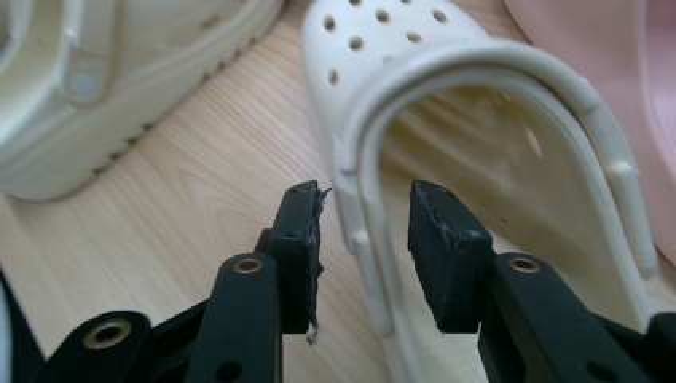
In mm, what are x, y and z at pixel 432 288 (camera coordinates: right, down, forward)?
(23, 24, 84)

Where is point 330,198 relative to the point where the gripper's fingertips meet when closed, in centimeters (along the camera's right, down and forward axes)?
(-1.3, -0.2, 9.0)

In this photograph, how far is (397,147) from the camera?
0.20 m

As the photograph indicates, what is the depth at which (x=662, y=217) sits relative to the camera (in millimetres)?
147

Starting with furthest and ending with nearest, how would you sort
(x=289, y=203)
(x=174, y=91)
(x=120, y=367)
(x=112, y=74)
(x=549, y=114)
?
(x=174, y=91), (x=112, y=74), (x=549, y=114), (x=289, y=203), (x=120, y=367)

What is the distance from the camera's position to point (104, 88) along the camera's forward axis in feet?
0.71

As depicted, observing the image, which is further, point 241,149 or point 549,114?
point 241,149

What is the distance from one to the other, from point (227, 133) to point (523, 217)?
0.621 feet

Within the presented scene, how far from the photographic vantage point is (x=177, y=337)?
6.5 cm

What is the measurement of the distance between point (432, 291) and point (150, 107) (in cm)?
24.1

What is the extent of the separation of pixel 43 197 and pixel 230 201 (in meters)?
0.14

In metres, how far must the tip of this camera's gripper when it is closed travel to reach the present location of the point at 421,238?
0.03

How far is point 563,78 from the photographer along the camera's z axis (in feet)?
0.38

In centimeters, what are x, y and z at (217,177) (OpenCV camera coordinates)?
(-7.8, -0.9, 22.6)

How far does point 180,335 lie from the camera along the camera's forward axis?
0.213 feet

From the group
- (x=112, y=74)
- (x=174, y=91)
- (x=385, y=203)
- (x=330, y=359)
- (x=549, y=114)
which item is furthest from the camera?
(x=174, y=91)

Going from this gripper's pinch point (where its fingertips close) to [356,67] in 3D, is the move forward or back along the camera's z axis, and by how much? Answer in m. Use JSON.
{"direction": "forward", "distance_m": 0.040}

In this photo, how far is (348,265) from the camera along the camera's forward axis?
0.603ft

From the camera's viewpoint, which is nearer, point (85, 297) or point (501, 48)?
point (501, 48)

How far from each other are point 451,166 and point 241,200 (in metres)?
0.13

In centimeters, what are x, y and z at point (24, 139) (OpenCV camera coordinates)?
(-18.9, -3.1, 20.8)

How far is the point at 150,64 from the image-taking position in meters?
0.23

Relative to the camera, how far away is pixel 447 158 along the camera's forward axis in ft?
0.61

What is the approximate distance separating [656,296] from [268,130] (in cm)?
22.0

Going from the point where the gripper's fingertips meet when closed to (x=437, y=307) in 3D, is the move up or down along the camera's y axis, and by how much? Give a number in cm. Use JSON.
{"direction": "down", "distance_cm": 2.1}

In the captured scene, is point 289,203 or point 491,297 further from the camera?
point 289,203

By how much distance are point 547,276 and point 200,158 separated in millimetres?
220
